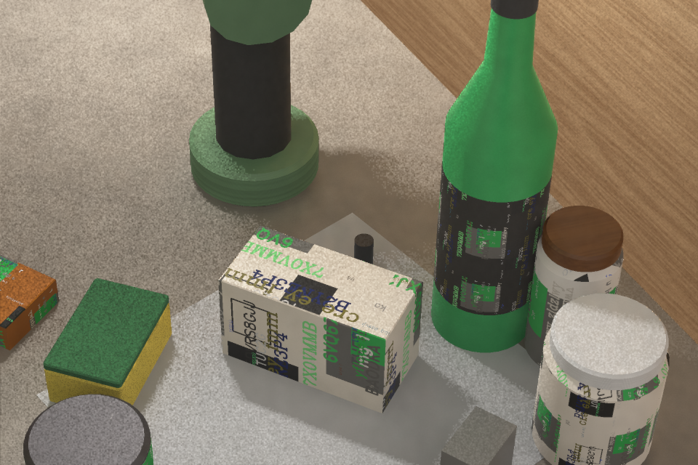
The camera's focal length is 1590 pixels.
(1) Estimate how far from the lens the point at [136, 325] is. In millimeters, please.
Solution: 1131mm.
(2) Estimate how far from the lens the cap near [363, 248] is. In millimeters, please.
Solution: 1217mm.
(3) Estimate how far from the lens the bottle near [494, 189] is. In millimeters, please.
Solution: 1063mm.
